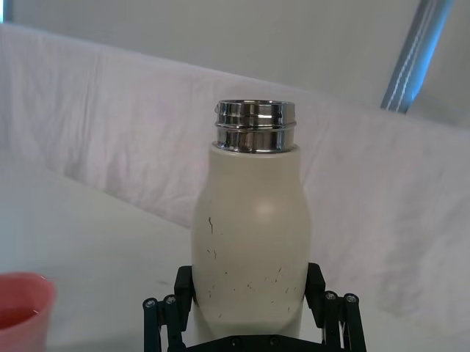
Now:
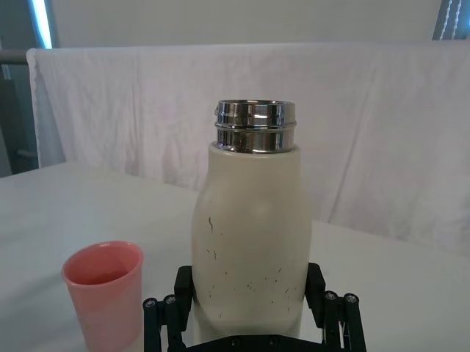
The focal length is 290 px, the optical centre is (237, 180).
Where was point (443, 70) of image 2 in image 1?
[386, 136]
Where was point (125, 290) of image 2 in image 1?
[26, 337]
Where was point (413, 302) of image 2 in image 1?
out of view
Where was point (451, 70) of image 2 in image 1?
[392, 137]
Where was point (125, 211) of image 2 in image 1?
[54, 222]
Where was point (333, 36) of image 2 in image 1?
[298, 76]
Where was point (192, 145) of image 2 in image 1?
[142, 158]
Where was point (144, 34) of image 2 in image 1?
[112, 30]
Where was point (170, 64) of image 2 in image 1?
[133, 72]
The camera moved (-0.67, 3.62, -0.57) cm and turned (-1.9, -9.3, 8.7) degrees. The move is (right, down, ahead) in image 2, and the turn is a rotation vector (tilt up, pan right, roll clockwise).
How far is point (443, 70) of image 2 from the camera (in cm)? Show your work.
Match in image 1: (386, 136)
Lens distortion: small
Without the rotation = (386, 136) rotated by (1.9, 9.3, -8.7) degrees = (442, 93)
Parallax in y = 93 - 70 = 23 px
Pixels from centre = 93 - 180 = -87 px
Depth = (focal length × move down - pixels from centre × move ahead) / parallax = (290 × 3.62 - (-87) × (-0.57)) / 23 = (1049.8 - 49.59) / 23 = 1000.21 / 23 = 43.5 cm
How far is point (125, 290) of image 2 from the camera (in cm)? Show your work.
Match in image 1: (26, 337)
Lens distortion: small
Without the rotation = (26, 337) rotated by (1.9, 9.3, -8.7) degrees = (115, 335)
Parallax in y = 335 - 290 = 45 px
Pixels from centre = 335 - 180 = 155 px
Depth = (focal length × move down - pixels from centre × move ahead) / parallax = (290 × 3.62 - 155 × (-0.57)) / 45 = (1049.8 - (-88.35)) / 45 = 1138.15 / 45 = 25.3 cm
